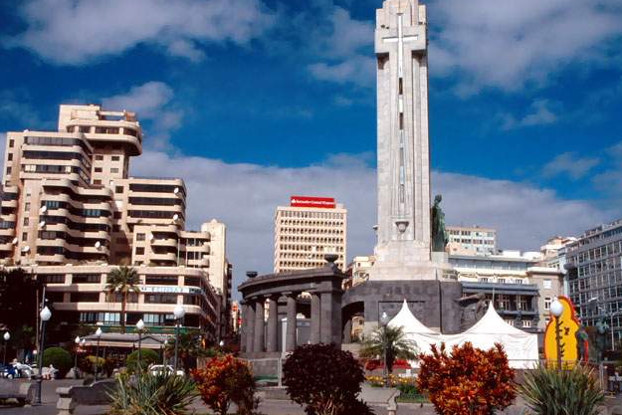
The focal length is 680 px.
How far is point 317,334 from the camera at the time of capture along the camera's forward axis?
43288mm

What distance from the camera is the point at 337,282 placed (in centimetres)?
4417

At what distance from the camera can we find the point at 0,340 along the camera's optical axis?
66230 mm

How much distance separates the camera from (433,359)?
56.8 feet

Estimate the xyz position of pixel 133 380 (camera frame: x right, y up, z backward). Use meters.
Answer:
(-4.98, -4.87, -18.94)

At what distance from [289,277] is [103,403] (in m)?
26.0

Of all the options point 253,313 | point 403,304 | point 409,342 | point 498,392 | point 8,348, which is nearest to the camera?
point 498,392

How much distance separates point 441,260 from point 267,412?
2973 cm

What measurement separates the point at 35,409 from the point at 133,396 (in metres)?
6.46

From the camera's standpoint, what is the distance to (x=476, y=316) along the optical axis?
46444 millimetres

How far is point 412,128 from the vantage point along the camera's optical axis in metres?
53.2

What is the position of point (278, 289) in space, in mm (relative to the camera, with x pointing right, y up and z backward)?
(-2347, -5840, -48277)

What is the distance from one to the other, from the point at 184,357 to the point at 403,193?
21.7 metres

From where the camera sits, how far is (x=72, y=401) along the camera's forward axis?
19.6 meters

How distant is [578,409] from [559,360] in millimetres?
1513

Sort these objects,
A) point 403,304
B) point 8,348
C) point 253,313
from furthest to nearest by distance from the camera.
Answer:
1. point 8,348
2. point 253,313
3. point 403,304

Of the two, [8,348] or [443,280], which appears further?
[8,348]

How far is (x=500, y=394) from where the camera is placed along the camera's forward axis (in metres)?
16.3

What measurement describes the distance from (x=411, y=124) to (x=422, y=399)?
97.3 feet

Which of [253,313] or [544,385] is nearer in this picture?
[544,385]

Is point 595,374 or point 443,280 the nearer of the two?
point 595,374

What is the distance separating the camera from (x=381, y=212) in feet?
173

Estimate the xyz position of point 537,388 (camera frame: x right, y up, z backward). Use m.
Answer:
(5.79, -4.62, -17.21)
